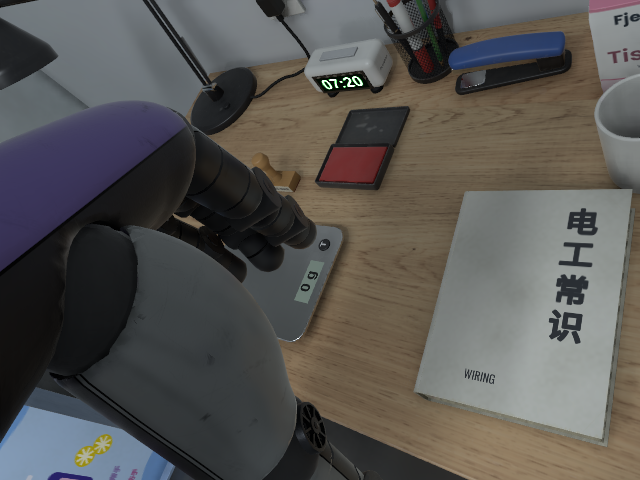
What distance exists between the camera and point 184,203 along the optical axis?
0.283 metres

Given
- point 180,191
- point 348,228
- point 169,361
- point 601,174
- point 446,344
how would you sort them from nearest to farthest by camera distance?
point 169,361 < point 180,191 < point 446,344 < point 601,174 < point 348,228

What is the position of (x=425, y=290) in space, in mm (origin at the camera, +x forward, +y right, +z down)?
(592, 125, 60)

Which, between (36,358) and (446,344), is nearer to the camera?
(36,358)

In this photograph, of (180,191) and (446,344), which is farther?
(446,344)

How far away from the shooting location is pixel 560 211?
1.670 ft

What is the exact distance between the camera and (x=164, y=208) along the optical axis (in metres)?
0.175

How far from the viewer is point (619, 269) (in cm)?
45.3

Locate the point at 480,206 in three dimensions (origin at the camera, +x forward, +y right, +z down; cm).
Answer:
(56.2, 18.0, -3.8)

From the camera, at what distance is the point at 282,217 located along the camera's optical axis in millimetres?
299

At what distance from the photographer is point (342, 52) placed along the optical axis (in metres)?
0.792

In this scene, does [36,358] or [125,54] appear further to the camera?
[125,54]

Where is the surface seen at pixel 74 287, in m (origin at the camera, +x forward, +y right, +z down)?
(0.115, -0.056, 0.011)

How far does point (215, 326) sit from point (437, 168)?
0.581 metres

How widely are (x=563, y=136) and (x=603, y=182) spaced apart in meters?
0.082

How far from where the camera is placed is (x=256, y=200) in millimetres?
268

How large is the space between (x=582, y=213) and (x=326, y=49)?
503 mm

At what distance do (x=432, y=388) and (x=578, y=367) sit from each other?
0.434 ft

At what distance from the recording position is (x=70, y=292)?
0.374 ft

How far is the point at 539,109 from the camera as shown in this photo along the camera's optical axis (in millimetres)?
628

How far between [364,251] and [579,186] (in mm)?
265

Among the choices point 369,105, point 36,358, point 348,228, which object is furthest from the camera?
point 369,105

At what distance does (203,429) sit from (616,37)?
1.873 feet
